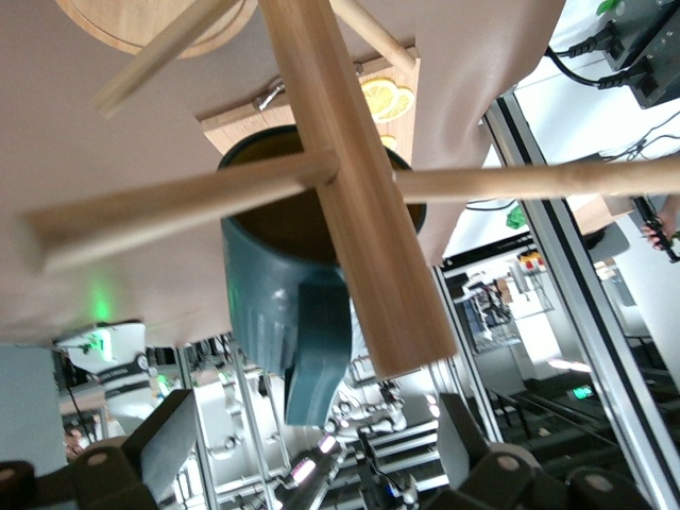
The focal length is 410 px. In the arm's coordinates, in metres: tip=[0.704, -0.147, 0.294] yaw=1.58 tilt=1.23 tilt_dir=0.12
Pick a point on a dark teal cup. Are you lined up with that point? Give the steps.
Dark teal cup: at (289, 298)
Where the gripper would land if it went straight down: (316, 412)
Gap right in the picture ≈ 0.004 m
Gap up in the picture ≈ 0.032 m
Picture right, in the arm's axes = (cos(yaw), sin(yaw)) = (cos(1.58), sin(1.58)) = (-0.009, 1.000)
Picture up, in the arm's axes = (-sin(yaw), cos(yaw)) = (-1.000, -0.009)
Move = gap right × picture right + gap up × picture up = 0.004 × (-0.009, 1.000) + 0.032 × (-1.000, -0.009) = (-0.032, 0.004) m
Target = tip + move = (0.704, -0.147) + (-0.032, 0.004) = (0.672, -0.143) m
Length of the move = √((-0.032)² + 0.004²) = 0.032 m
Lined up (within 0.02 m)? 0.032 ≥ 0.02, so no
